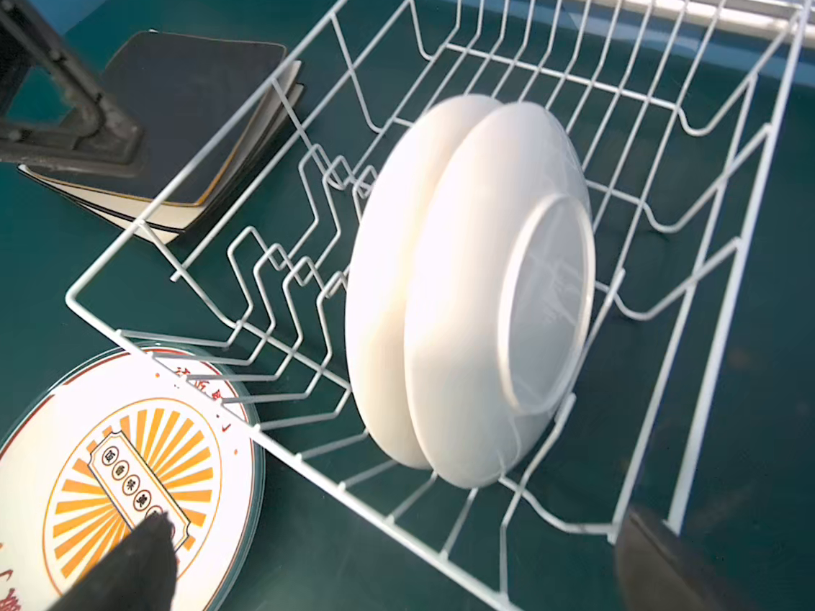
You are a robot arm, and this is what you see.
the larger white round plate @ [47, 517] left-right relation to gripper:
left
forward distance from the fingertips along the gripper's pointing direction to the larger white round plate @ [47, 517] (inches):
6.1
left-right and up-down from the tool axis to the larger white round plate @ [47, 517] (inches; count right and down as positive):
-8.8, 8.0
